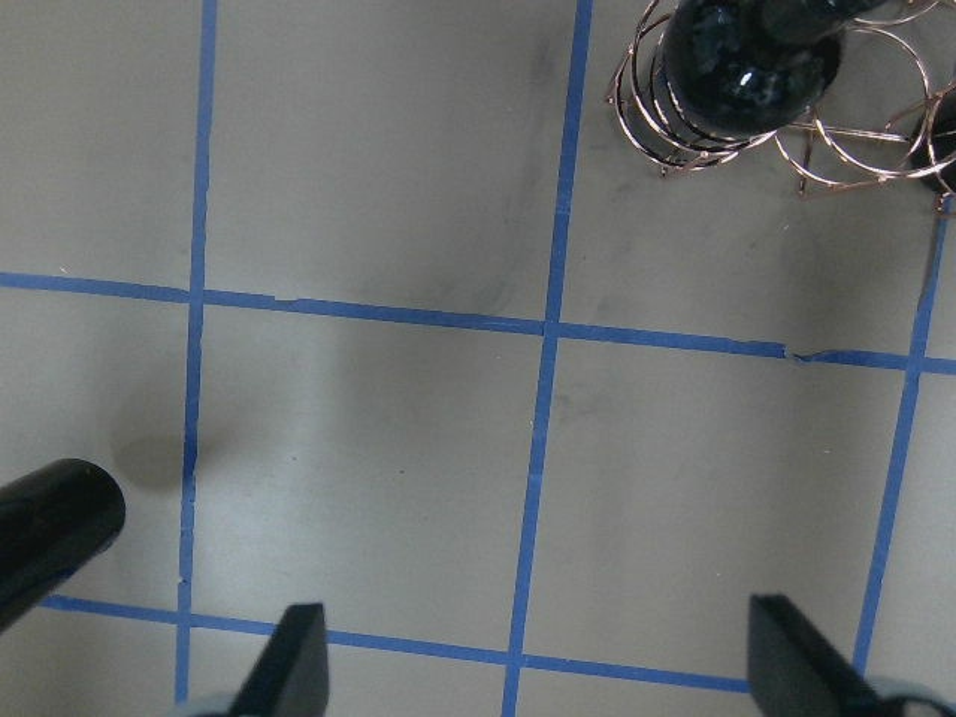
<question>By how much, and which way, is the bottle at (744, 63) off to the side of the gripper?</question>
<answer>Right: 9.1 cm</answer>
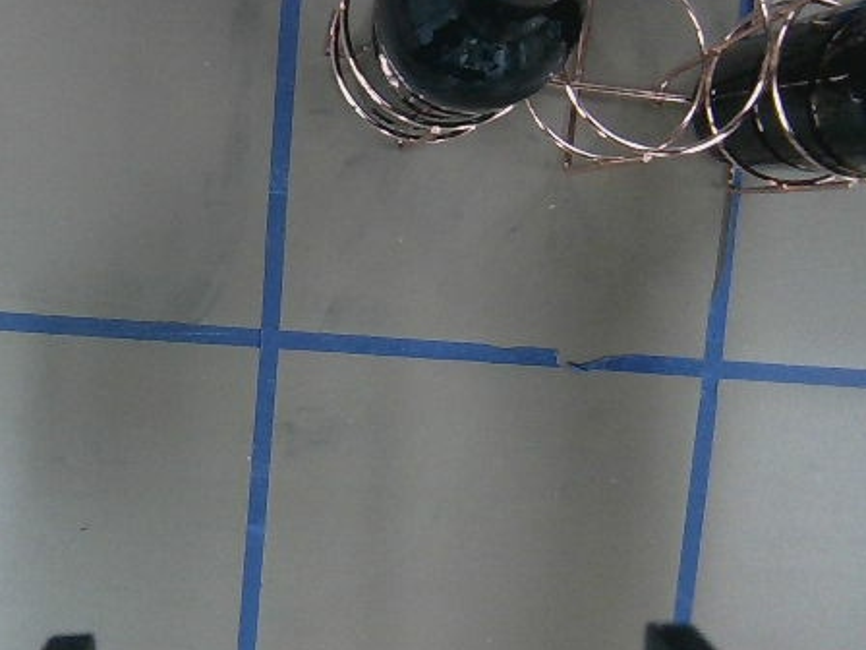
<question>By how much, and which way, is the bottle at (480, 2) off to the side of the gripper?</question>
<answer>Right: 4.4 cm</answer>
